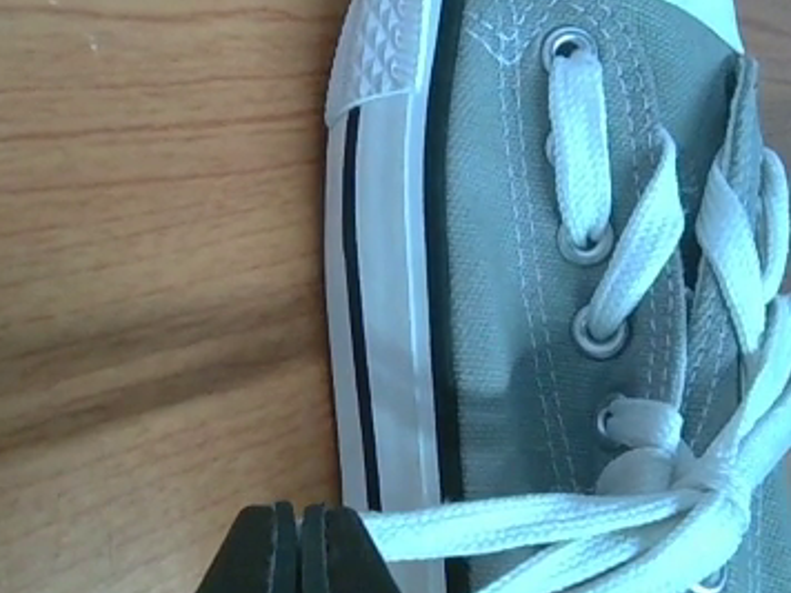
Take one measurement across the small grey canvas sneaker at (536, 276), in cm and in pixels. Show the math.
Physical size ≈ 8.1 cm
Edge pixels: (327, 276), (781, 276)
Size in the image = 781 - 327 = 454 px
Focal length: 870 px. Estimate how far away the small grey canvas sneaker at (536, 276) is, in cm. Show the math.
Distance = focal length × physical size / size in the image = 870 × 8.1 / 454 = 15.5 cm
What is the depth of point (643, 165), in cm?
15.0
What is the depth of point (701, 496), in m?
0.126
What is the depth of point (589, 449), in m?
0.147
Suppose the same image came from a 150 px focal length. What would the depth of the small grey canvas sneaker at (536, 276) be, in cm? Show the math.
Distance = focal length × physical size / size in the image = 150 × 8.1 / 454 = 2.7 cm
